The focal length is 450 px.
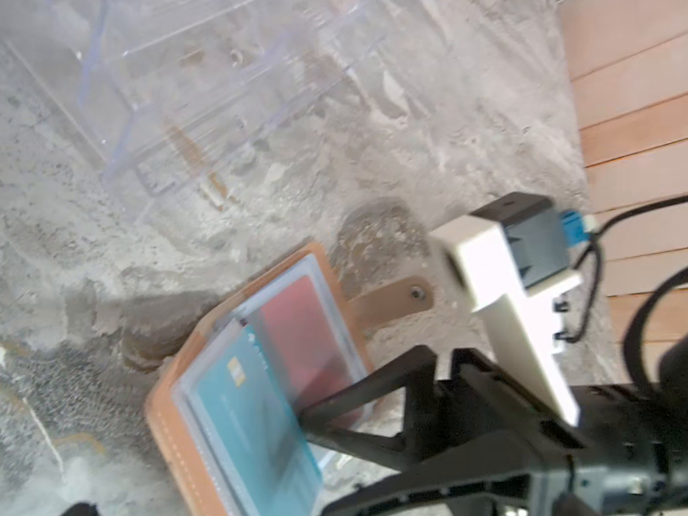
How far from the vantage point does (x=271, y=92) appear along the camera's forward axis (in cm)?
25.8

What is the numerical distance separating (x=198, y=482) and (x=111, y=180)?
0.120m

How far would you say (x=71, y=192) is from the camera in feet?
0.587

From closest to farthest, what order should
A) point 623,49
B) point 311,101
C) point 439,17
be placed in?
1. point 311,101
2. point 439,17
3. point 623,49

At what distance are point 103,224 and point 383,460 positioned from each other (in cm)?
16.7

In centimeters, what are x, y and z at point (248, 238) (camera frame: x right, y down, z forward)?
(-5.0, -0.9, 23.5)

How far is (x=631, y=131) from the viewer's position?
0.657 metres

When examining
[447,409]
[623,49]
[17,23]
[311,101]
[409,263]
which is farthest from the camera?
[623,49]

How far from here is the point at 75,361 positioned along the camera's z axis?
0.564 ft

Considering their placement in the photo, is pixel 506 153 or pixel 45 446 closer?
pixel 45 446

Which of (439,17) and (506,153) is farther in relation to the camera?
(506,153)

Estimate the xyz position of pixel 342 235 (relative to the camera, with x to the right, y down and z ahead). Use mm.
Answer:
(-2, -13, 284)

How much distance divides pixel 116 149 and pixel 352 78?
17.1 cm

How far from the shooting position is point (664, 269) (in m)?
0.647

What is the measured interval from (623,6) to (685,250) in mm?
325

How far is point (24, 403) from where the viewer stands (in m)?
0.159

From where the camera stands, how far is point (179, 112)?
0.216 metres

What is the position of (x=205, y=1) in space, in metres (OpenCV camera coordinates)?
(-0.073, -0.126, 0.235)

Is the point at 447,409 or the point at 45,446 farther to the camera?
the point at 447,409

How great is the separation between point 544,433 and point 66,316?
0.190 m

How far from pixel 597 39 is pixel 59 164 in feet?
2.413

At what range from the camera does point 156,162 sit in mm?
205

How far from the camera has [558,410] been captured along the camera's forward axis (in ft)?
0.597
